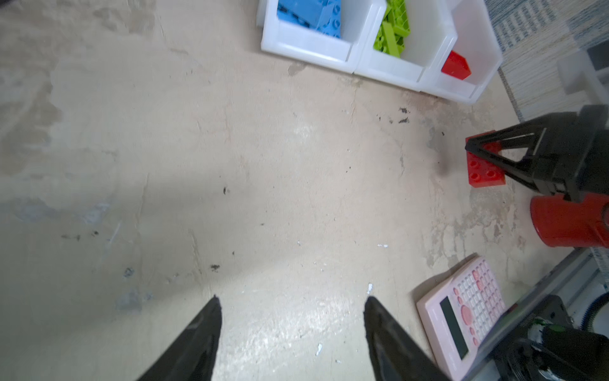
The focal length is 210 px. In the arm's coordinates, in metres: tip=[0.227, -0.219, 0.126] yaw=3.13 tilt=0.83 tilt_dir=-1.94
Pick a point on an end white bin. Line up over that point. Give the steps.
End white bin: at (288, 40)
Spot straight below the gripper: (245, 280)
Gap right in the picture ≈ 0.025 m
Gap up in the picture ≈ 0.228 m
Picture right, in the arm's axes = (cos(yaw), sin(yaw)) = (cos(3.13), sin(3.13)) = (-1.000, 0.012)
Picture up, in the arm's axes = (-sin(yaw), cos(yaw)) = (-0.012, -1.000)
Move = gap right × picture right + gap up × picture up = 0.025 × (-1.000, 0.012) + 0.228 × (-0.012, -1.000) = (-0.028, -0.228) m
New position = tip + move = (0.227, -0.219) + (-0.028, -0.228) = (0.199, -0.447) m
Length of the move = √((-0.028)² + (-0.228)²) = 0.230 m
Lined up to begin with (within 0.02 m)? 0.230 ≥ 0.02, so no
